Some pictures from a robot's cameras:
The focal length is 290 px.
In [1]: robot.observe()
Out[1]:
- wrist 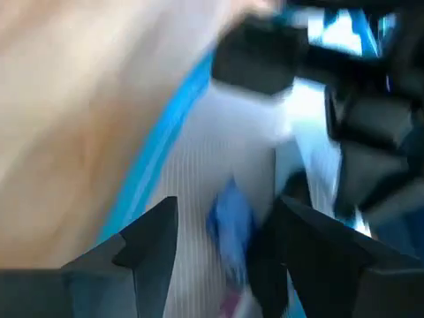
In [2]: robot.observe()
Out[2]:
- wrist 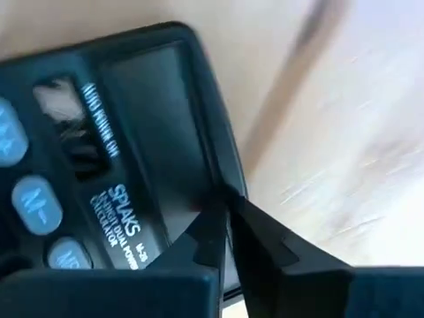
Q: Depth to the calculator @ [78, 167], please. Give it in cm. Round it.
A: approximately 9 centimetres
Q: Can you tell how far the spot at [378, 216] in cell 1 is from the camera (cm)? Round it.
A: approximately 15 centimetres
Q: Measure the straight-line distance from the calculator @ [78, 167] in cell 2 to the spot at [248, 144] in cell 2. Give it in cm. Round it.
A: approximately 6 centimetres
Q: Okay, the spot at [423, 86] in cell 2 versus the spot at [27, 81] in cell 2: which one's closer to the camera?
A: the spot at [27, 81] in cell 2
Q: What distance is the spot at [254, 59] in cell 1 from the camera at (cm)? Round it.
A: approximately 11 centimetres
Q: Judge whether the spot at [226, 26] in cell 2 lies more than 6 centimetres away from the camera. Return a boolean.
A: true
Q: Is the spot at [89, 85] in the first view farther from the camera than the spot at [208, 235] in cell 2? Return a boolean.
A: true
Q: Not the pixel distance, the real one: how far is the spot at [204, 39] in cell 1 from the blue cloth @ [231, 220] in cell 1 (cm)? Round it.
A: approximately 11 centimetres
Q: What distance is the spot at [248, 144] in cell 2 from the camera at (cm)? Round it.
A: approximately 12 centimetres
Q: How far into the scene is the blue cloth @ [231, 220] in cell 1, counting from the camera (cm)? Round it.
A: approximately 16 centimetres
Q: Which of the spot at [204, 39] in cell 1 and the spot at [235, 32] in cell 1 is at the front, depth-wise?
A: the spot at [235, 32] in cell 1
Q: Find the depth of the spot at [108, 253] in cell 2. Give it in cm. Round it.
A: approximately 10 centimetres
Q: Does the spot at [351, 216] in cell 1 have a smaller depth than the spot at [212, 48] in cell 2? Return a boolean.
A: false
